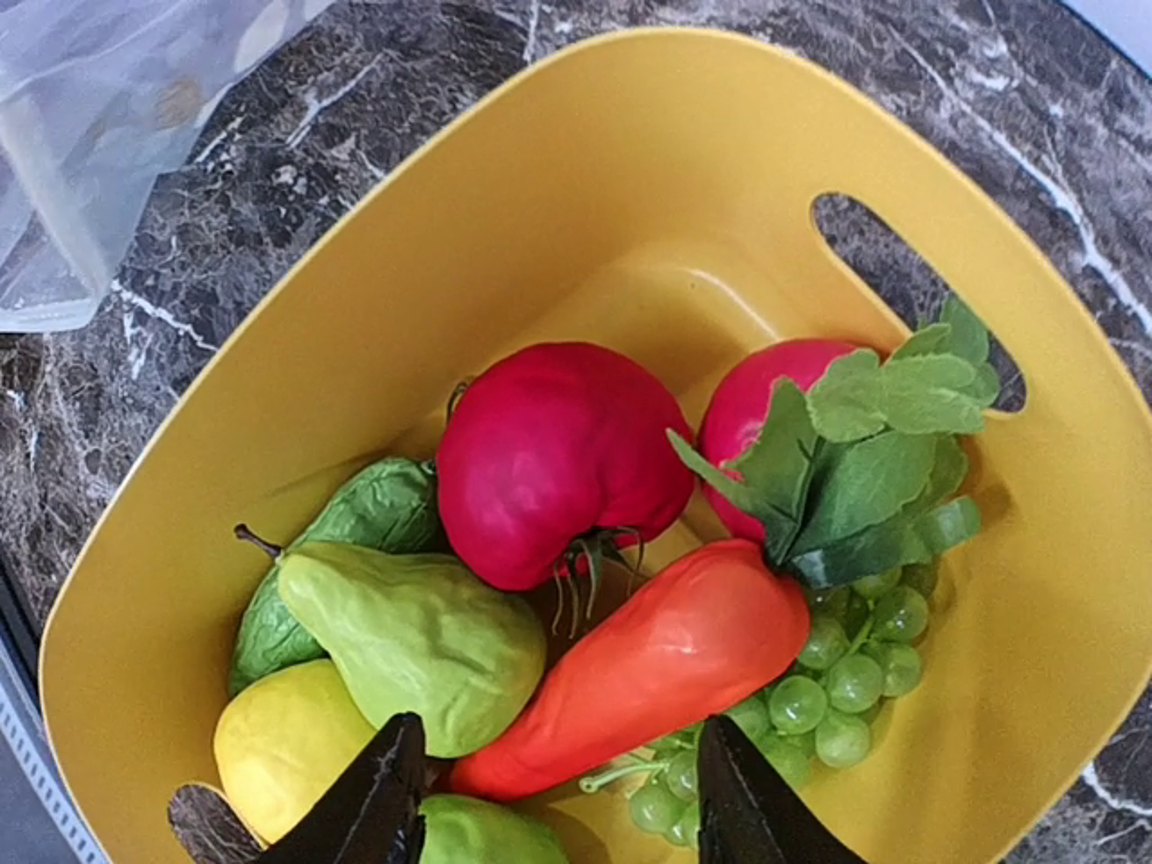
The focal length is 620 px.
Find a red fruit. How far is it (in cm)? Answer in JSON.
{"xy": [558, 463], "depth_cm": 16.0}
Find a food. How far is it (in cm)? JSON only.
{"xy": [422, 639], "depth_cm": 16.7}
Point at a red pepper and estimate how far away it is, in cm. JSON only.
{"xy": [717, 625], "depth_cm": 14.9}
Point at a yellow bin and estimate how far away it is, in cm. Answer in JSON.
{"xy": [618, 202], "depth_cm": 18.8}
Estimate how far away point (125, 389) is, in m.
0.29
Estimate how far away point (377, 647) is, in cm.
16.6
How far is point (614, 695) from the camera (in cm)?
16.2
